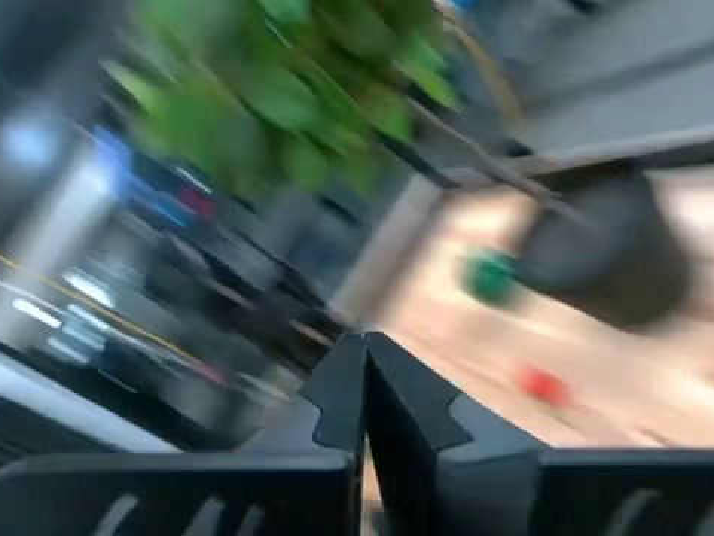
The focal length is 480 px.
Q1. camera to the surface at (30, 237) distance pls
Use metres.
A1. 2.574 metres

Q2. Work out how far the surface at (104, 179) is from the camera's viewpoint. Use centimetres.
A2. 262.8 centimetres

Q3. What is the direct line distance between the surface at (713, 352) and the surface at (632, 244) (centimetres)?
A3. 9.4 centimetres

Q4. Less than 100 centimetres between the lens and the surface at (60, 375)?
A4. no

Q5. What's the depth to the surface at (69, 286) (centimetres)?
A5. 265.3 centimetres

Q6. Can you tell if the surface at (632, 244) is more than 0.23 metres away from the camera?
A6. yes

